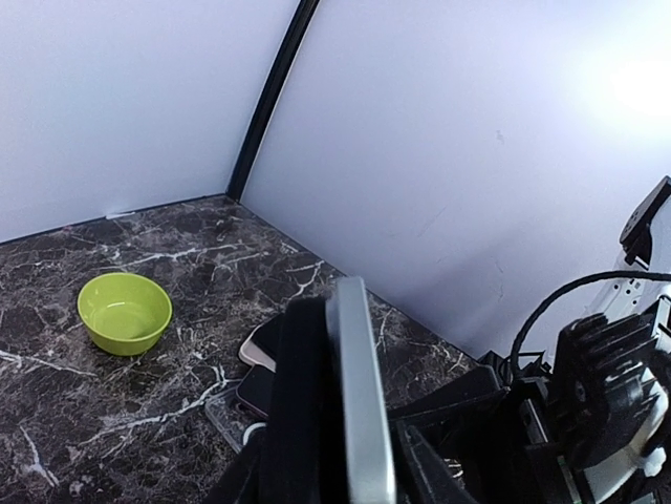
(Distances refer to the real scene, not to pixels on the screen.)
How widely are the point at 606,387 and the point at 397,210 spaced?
68.5 centimetres

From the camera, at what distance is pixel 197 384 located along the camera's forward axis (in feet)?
1.243

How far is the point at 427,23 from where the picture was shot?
0.610m

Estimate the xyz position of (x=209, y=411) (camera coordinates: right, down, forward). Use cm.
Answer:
(-12.6, 16.9, 34.7)

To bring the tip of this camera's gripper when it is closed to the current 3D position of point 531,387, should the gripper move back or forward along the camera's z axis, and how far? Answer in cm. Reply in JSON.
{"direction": "forward", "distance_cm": 5.7}

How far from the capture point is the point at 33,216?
441 millimetres

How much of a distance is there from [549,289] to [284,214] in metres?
0.626

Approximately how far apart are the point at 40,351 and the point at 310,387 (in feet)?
1.305

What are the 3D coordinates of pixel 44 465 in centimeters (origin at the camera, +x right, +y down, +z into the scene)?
(-25.3, 19.0, 21.3)

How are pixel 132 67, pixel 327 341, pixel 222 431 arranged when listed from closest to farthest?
1. pixel 327 341
2. pixel 222 431
3. pixel 132 67

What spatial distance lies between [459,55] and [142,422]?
776mm

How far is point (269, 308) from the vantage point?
1.817ft

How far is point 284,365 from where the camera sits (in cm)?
8.3

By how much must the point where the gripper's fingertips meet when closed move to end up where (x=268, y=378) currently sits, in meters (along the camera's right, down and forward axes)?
(-0.072, 0.095, 0.316)

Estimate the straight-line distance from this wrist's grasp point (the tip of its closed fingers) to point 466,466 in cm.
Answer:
12.5

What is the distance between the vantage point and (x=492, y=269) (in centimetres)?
67.6

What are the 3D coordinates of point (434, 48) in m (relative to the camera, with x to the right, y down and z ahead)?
(0.215, -0.409, 0.620)

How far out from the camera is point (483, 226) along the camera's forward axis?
0.666 metres

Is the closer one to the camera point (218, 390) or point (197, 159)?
point (218, 390)

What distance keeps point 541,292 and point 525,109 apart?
360 mm

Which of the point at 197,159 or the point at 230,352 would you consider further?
the point at 197,159

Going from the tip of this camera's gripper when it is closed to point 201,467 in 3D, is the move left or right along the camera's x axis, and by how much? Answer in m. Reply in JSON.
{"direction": "left", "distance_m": 0.124}

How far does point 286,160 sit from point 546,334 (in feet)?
2.288

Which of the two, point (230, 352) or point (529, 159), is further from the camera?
point (529, 159)

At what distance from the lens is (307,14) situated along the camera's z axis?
70.4cm

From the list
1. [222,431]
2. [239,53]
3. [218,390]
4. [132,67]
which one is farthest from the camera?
[239,53]

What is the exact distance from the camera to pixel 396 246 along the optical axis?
2.496 ft
